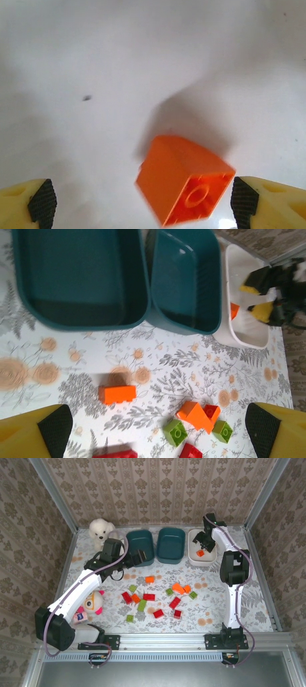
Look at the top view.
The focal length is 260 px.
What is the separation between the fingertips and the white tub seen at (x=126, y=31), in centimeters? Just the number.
7.7

